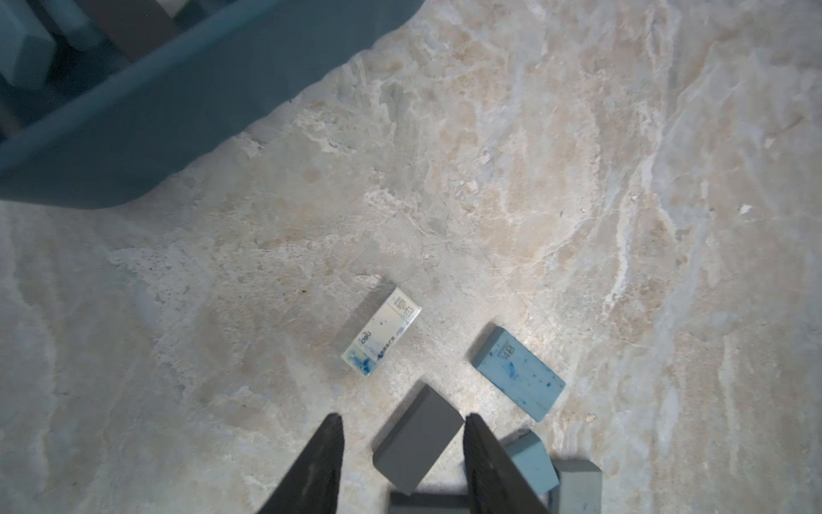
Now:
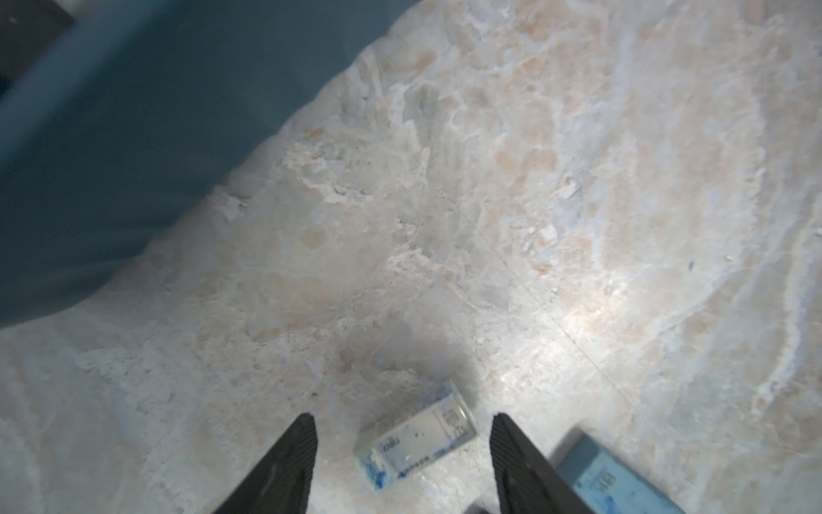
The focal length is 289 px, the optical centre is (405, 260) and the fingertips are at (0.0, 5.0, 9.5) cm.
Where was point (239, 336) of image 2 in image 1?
[248, 243]
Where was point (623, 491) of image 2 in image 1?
[520, 359]
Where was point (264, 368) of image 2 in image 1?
[266, 269]
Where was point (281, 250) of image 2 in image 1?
[287, 182]
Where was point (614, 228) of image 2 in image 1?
[513, 185]
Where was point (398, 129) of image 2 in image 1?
[376, 108]
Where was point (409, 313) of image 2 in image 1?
[377, 233]
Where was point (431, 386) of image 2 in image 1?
[391, 288]
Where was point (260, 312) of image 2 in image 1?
[267, 226]
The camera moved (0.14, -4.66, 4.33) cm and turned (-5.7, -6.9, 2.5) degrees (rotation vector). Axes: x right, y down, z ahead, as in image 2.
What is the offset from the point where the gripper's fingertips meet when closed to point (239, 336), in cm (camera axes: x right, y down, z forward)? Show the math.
Same point in image 1: (248, 243)
Lens distortion: small
Without the rotation = (248, 243) rotated by (5.7, 6.9, -2.5) degrees = (288, 221)
Parallax in y = 221 - 336 = -115 px
Pixels from centre = 221 - 260 = -39 px
Depth = (focal length · move down - pixels from centre · move ahead) / parallax = (289 · (-4.66) - (-39) · 4.33) / (-115) = (-1346.74 - (-168.87)) / (-115) = -1177.87 / (-115) = 10.2 cm
Right of the camera ≈ -5.8 cm
Down from the camera ≈ 2.5 cm
From the fingertips = (right, down, depth) - fingertips = (-5.8, 2.5, 10.2) - (0.0, 5.0, 9.5) = (-5.8, -2.5, 0.7) cm
Would the fingertips close on that exact spot? no
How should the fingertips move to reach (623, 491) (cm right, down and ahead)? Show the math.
Same point in image 1: (520, 359)
Lens distortion: small
Without the rotation = (520, 359) rotated by (5.7, 6.9, -2.5) degrees = (562, 327)
Parallax in y = 327 - 491 = -164 px
Pixels from centre = 327 - 260 = 67 px
Depth = (focal length · move down - pixels from centre · move ahead) / parallax = (289 · (-4.66) - 67 · 4.33) / (-164) = (-1346.74 - 290.11) / (-164) = -1636.85 / (-164) = 10.0 cm
Right of the camera ≈ 7.6 cm
Down from the camera ≈ 7.5 cm
From the fingertips = (right, down, depth) - fingertips = (7.6, 7.5, 10.0) - (0.0, 5.0, 9.5) = (7.6, 2.5, 0.5) cm
Would the fingertips close on that exact spot? no
